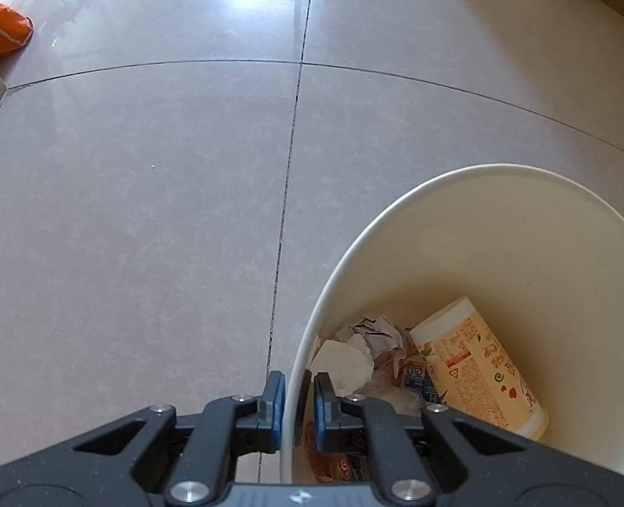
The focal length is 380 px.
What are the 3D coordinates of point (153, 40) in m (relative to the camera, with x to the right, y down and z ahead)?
(-0.270, -0.379, 0.539)

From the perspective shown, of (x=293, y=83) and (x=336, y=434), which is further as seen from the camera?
(x=293, y=83)

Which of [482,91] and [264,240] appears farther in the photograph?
[482,91]

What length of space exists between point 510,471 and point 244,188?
418mm

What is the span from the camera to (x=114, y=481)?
5.8 cm

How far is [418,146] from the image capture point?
0.490m

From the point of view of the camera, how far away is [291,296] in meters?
0.400

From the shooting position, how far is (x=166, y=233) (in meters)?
0.415

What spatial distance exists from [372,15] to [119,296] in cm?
63.1

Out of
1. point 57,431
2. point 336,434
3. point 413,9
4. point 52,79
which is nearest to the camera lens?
point 336,434

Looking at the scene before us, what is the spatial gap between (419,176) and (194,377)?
1.187ft

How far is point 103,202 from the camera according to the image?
0.424 meters

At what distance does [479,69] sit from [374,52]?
19.9 cm

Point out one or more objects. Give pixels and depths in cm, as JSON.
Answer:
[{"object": "cream bin", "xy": [608, 266], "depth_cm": 16.4}]

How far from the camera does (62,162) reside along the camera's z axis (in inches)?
17.40

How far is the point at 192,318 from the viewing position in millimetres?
383

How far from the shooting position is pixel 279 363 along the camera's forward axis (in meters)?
0.373

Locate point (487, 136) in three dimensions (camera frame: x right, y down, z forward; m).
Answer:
(0.265, -0.183, 0.513)
